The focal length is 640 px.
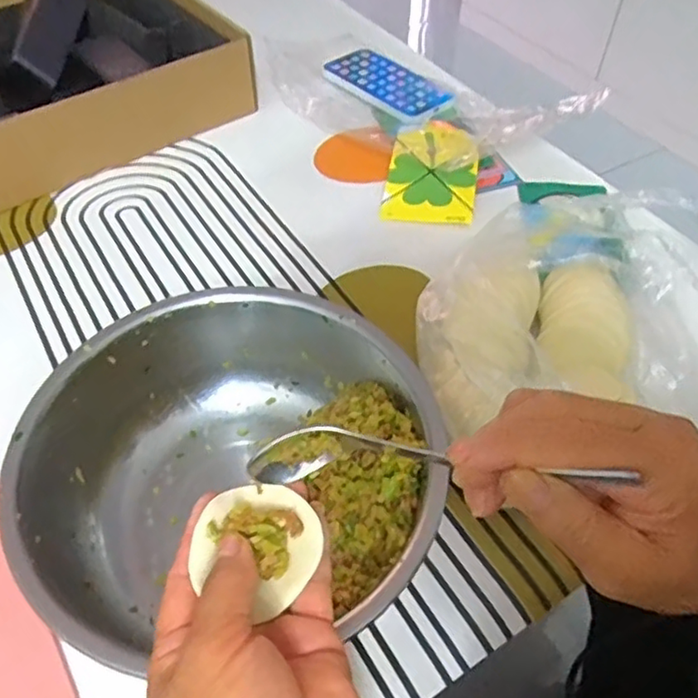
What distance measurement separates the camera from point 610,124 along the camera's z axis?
55.94 inches

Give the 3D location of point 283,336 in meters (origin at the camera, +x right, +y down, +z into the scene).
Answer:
(-0.043, -0.008, 0.418)

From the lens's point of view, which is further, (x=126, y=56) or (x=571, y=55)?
(x=571, y=55)

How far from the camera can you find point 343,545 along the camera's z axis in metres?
0.339

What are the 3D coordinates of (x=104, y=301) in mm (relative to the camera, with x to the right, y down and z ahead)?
(-201, -39, 526)

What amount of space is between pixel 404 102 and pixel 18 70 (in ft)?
1.275

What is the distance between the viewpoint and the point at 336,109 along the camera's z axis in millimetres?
696

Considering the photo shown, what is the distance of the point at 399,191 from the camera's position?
604 millimetres

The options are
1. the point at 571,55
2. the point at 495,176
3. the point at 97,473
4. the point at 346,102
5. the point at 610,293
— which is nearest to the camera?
the point at 97,473

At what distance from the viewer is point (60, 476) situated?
1.199 ft

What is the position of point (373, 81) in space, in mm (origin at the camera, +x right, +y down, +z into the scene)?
(27, -300, 719)

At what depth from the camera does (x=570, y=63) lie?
1.585 m

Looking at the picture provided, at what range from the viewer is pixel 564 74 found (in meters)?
1.621

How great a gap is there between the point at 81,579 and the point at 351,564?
0.493ft

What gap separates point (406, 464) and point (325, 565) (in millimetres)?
92

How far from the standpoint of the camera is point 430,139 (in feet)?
2.121

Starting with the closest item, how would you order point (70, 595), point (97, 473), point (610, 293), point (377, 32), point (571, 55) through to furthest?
point (70, 595) < point (97, 473) < point (610, 293) < point (377, 32) < point (571, 55)

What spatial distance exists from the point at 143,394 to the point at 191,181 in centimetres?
27.7

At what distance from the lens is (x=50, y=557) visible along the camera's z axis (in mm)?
325

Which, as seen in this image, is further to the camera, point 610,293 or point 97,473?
point 610,293

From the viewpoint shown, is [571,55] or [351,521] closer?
[351,521]

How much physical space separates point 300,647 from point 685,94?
1.519 metres

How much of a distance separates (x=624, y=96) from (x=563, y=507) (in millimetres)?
1551
